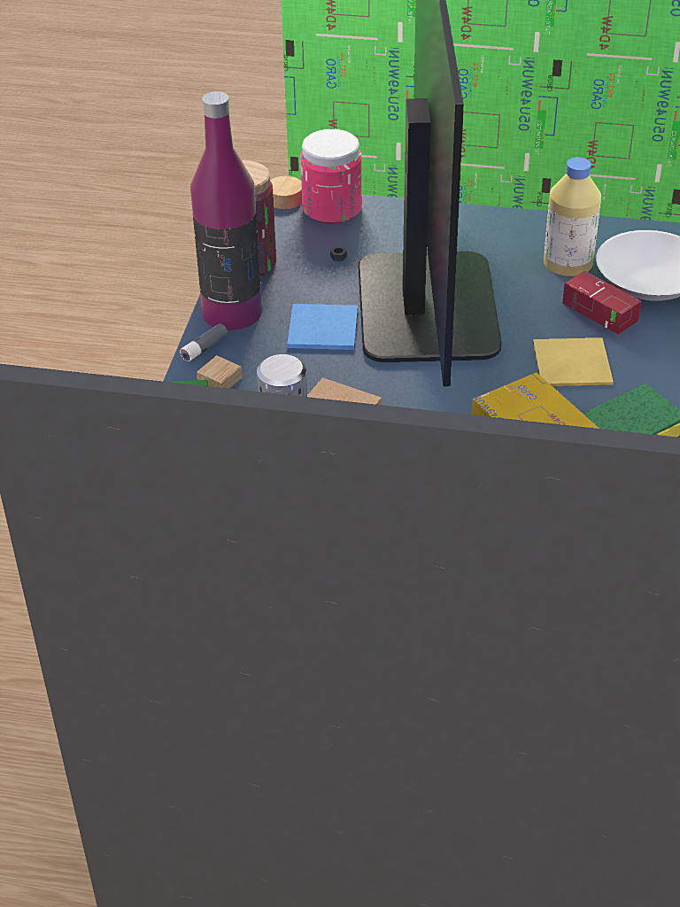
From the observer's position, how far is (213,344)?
71.46 inches

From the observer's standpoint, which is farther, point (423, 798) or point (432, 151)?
point (432, 151)

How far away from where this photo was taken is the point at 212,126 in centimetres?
167.9

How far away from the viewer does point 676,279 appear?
1.905 metres

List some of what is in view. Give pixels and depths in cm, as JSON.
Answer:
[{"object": "bowl", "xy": [642, 264], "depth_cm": 193.0}, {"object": "block", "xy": [220, 373], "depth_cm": 175.1}]

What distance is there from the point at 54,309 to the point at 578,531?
1869 mm

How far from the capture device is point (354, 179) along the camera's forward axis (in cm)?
198.0

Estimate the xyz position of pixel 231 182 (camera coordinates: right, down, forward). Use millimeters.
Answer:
(-126, -314, 1715)

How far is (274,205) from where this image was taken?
204.6 centimetres

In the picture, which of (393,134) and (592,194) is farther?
(393,134)

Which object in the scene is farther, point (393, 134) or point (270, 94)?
point (270, 94)

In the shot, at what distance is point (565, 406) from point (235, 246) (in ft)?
1.441

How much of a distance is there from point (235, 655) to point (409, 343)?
0.544 metres

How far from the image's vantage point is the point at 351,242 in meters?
1.984

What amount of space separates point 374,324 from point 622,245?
358 mm

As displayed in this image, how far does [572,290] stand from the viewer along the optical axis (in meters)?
1.850

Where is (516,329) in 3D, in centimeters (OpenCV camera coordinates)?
(22.0, -15.5, 183.9)

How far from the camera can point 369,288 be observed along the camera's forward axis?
1890 mm
